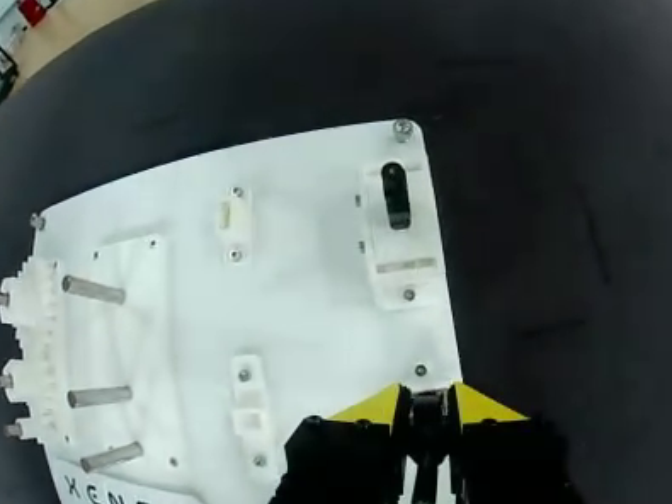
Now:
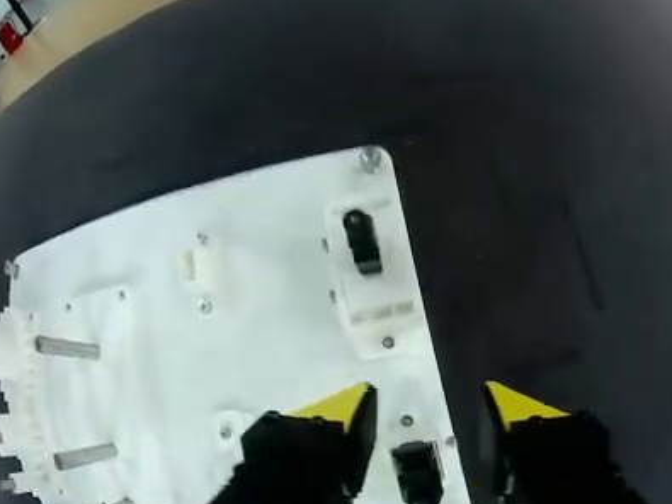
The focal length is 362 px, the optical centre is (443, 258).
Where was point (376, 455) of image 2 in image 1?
hidden
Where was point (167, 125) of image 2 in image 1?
[205, 89]
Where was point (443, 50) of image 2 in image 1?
[473, 36]
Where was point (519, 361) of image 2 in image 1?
[528, 325]
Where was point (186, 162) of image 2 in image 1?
[223, 124]
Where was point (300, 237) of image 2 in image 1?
[332, 195]
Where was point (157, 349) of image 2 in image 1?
[184, 296]
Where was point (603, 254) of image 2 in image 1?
[611, 234]
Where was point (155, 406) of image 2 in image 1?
[176, 350]
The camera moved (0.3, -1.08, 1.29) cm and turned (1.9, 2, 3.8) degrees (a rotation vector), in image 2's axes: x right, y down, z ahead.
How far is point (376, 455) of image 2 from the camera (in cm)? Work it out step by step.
Same point in image 1: hidden, so can't triangulate
Depth by eye ≈ 12.8 cm
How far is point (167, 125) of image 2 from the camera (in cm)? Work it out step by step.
Same point in image 1: (205, 89)
Lens distortion: too large to triangulate
Depth by eye ≈ 16.1 cm
